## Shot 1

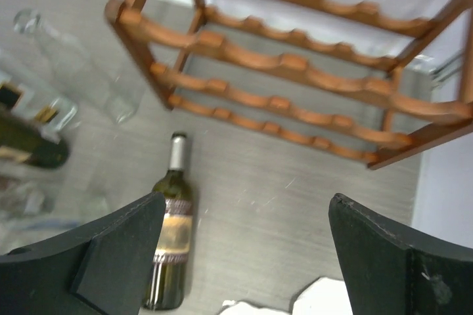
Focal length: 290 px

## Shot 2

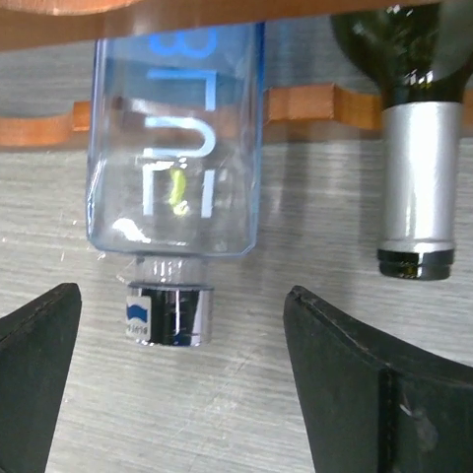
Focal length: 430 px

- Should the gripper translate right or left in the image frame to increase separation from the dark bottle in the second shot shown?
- Left
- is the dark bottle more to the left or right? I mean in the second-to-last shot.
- Left
